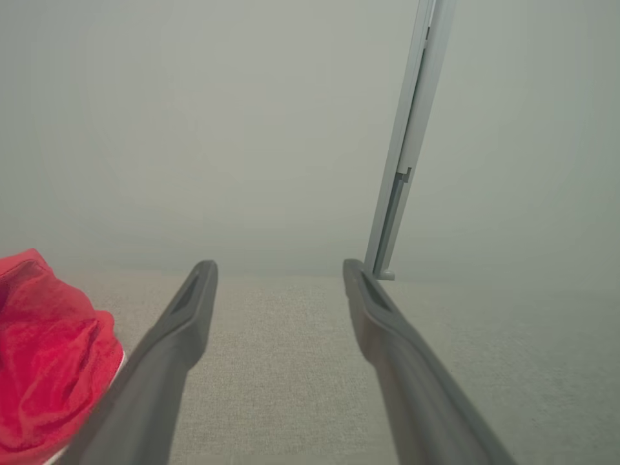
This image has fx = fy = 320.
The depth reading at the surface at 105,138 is five hundred seventy-two millimetres.
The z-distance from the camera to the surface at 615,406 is two hundred ninety-nine millimetres.
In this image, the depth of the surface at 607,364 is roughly three hundred sixty-three millimetres.
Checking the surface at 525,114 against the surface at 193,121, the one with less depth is the surface at 193,121.
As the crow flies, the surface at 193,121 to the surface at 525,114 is seven hundred eleven millimetres.
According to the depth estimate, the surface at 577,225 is eight hundred forty-two millimetres from the camera.
